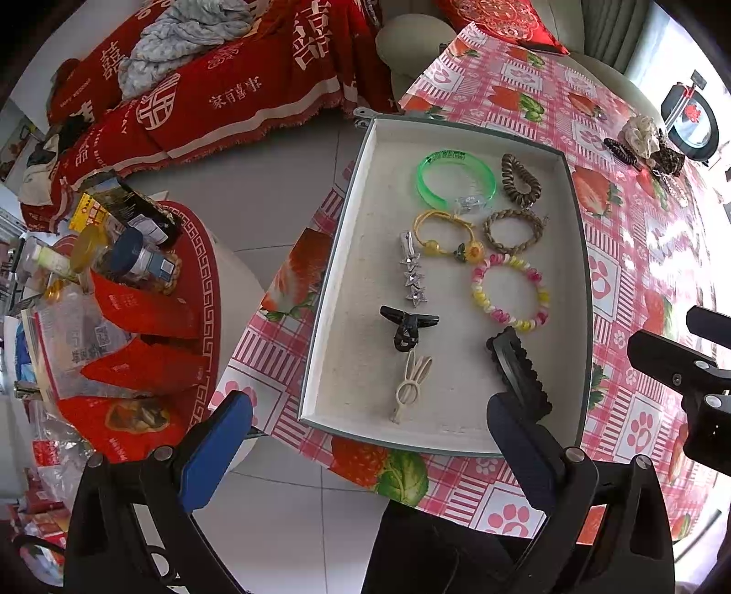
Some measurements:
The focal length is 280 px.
| nearer to lens (the shallow grey rectangular tray at (x=334, y=293) / the spot at (x=203, y=308)) | the shallow grey rectangular tray at (x=334, y=293) |
| nearer to lens (the sunflower charm at (x=446, y=238) / the black scalloped snap clip at (x=519, y=373)) | the black scalloped snap clip |
| nearer to lens (the spot at (x=311, y=230) / the spot at (x=172, y=398)) | the spot at (x=311, y=230) |
| nearer to lens (the spot at (x=511, y=405) / the cream rabbit-shaped clip at (x=411, y=386)) | the spot at (x=511, y=405) |
| the spot at (x=369, y=364) depth | 21.3 centimeters |
